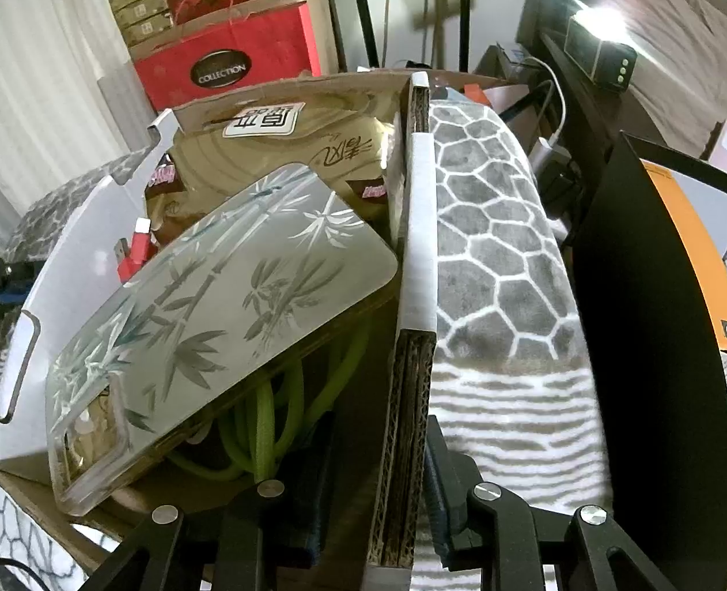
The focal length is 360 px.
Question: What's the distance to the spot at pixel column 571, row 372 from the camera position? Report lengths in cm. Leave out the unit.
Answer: 13.5

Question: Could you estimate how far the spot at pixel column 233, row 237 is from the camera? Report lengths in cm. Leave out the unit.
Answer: 12.1

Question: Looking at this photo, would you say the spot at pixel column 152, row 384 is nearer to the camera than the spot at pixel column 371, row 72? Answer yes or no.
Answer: Yes.

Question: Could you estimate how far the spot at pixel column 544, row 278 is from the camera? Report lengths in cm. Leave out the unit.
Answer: 16.4

